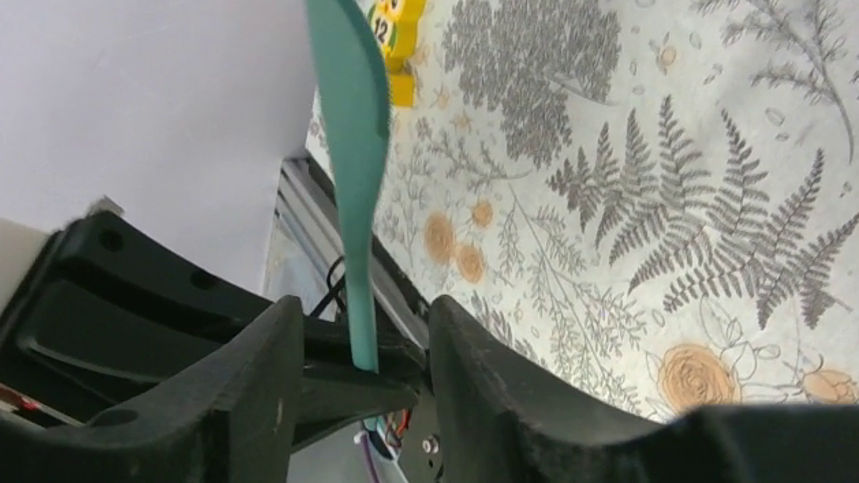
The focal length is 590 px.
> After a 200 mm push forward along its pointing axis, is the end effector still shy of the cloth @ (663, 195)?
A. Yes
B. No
B
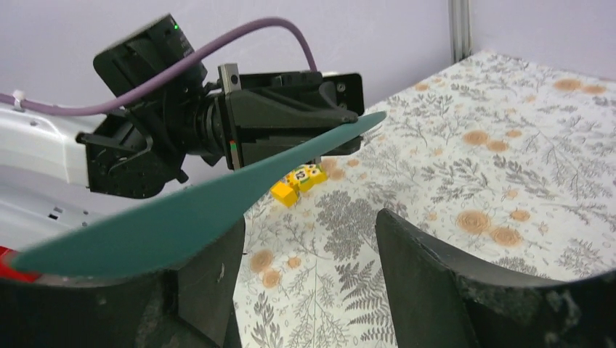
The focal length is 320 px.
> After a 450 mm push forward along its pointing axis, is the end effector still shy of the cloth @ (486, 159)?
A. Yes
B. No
B
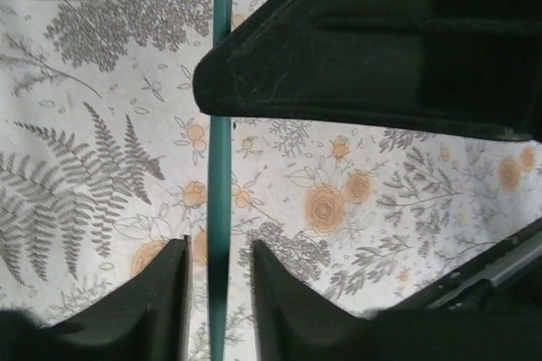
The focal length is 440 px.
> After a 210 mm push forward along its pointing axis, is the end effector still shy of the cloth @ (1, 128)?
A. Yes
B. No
B
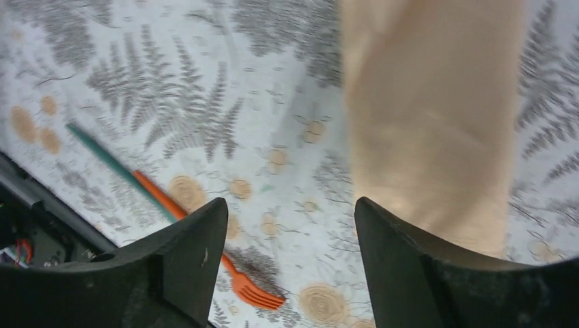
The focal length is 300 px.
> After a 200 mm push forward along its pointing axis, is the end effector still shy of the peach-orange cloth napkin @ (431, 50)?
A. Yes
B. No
B
